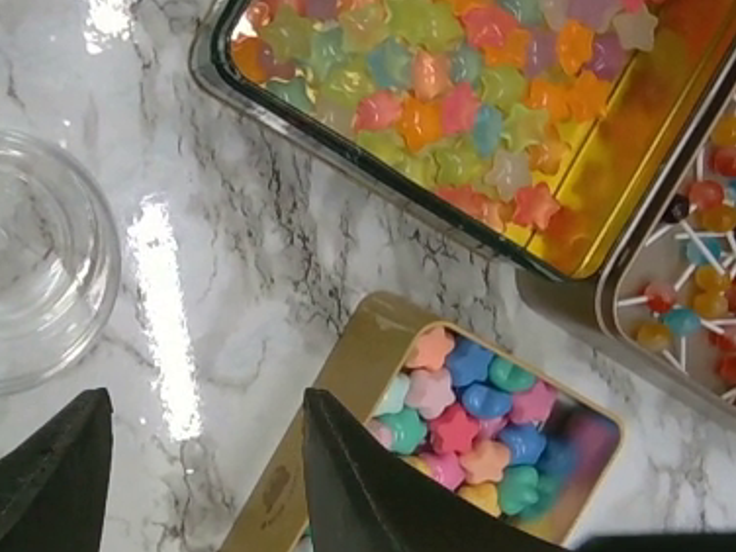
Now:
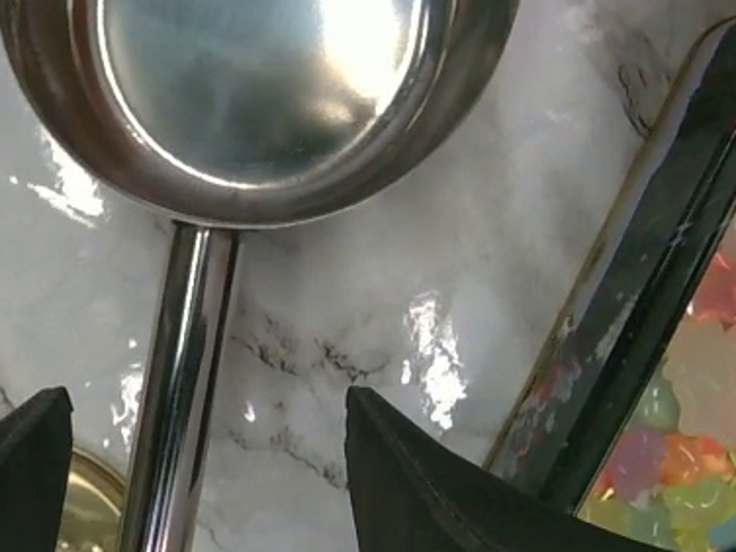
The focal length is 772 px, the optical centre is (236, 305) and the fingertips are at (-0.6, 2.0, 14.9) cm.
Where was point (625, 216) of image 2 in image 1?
out of view
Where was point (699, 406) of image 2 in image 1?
out of view
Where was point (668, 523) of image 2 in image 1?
[340, 45]
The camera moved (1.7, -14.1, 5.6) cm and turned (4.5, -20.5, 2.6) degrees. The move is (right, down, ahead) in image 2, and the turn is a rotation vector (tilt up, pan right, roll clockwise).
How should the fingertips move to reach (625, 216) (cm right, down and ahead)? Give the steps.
Match in image 1: out of view, so can't triangulate
Depth by eye: about 19.8 cm
Right of the camera = (x - centre x) * depth / focal length = (625 - 236) * 19.8 / 772 = 10.0 cm
Down from the camera = (y - centre y) * depth / focal length = (216 - 305) * 19.8 / 772 = -2.3 cm
From the fingertips = (right, down, depth) - fingertips = (10.0, -2.3, 19.8) - (-0.6, 2.0, 14.9) = (10.6, -4.3, 4.9) cm
Is that point where the fingertips would close? no
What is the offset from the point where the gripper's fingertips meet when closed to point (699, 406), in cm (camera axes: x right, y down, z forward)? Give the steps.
Match in image 1: out of view, so can't triangulate
Depth by eye: about 20.0 cm
Right of the camera: about 12.2 cm
Down from the camera: about 2.6 cm
From the fingertips = (right, down, depth) - fingertips = (12.2, 2.6, 20.0) - (-0.6, 2.0, 14.9) = (12.8, 0.6, 5.1) cm
Is that point where the fingertips would close? no
